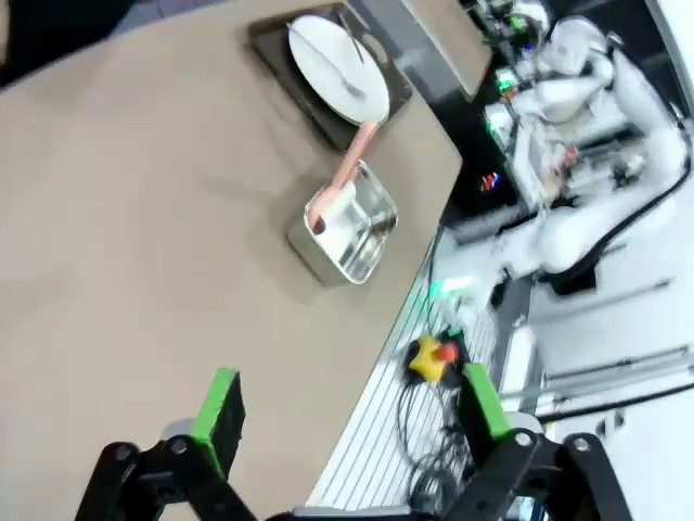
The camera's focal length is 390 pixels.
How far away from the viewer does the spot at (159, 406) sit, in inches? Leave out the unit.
13.5
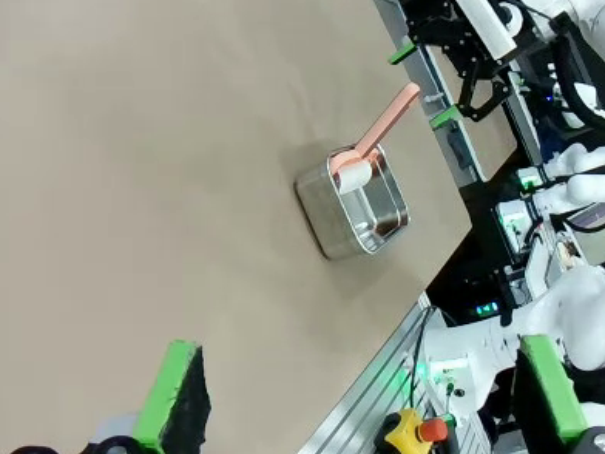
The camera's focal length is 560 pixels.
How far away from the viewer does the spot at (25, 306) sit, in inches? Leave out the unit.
12.9
